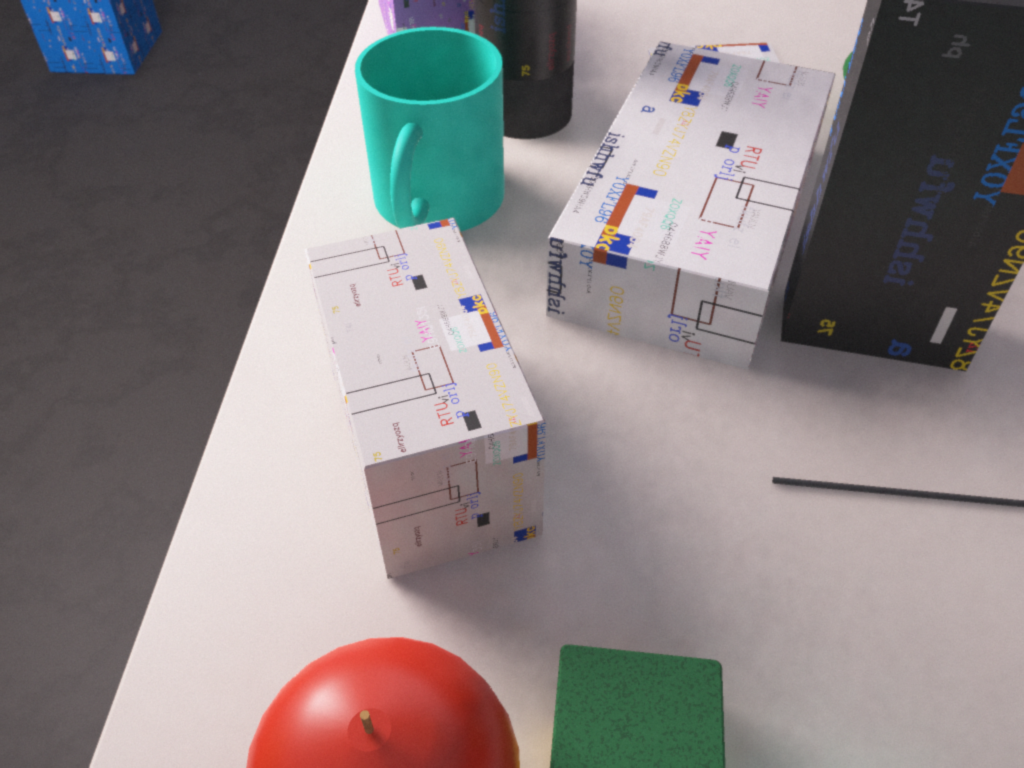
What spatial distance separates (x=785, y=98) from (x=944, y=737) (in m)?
0.335

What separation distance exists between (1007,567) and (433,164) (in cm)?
32.4

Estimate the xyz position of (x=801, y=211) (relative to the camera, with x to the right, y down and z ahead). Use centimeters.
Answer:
(16.4, -9.8, 53.0)

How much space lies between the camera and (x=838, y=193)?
392 millimetres

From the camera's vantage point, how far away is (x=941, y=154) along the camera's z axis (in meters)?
0.368

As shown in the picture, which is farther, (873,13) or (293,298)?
(293,298)

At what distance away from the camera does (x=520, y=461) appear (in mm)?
345

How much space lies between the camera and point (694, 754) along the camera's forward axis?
0.300 meters

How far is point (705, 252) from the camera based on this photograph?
427 mm

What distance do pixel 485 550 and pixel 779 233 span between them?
0.201 m

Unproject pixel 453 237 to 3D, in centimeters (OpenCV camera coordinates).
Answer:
(-2.5, -6.3, 40.0)

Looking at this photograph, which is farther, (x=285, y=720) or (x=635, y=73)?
(x=635, y=73)

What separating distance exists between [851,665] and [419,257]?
23.3cm

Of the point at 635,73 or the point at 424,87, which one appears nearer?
the point at 424,87

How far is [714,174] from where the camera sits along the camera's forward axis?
46.7 cm

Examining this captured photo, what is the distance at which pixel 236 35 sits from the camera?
1997 mm

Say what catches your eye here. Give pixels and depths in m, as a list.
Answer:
- box (689,203): 0.451 m

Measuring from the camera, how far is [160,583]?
1.233 feet
